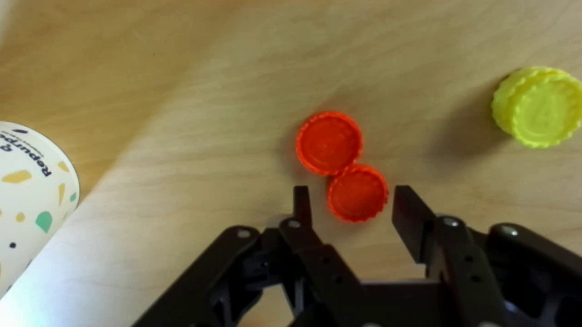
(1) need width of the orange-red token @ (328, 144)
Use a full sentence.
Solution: From the image, the width of the orange-red token @ (328, 144) is estimated at 3.1 cm.
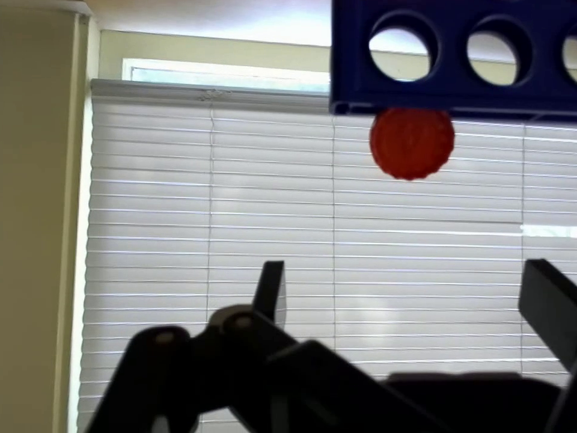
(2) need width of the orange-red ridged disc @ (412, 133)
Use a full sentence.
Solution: From the image, the width of the orange-red ridged disc @ (412, 133) is estimated at 3.1 cm.
